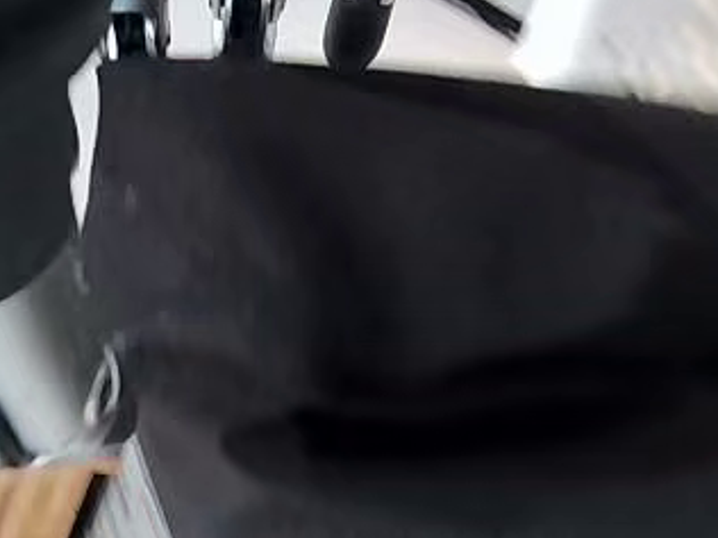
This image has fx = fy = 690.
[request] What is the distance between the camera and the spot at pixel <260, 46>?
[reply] The distance between the lens and the spot at pixel <260, 46> is 6.4in.
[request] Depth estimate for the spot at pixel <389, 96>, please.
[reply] The depth at the spot at pixel <389, 96> is 4.5in.
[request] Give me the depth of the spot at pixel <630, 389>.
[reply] The image puts the spot at pixel <630, 389> at a depth of 4.8in.
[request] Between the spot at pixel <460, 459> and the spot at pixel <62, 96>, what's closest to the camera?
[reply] Measured from the camera, the closer of the spot at pixel <460, 459> and the spot at pixel <62, 96> is the spot at pixel <62, 96>.
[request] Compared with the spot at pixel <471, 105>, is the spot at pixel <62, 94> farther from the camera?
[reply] Nope
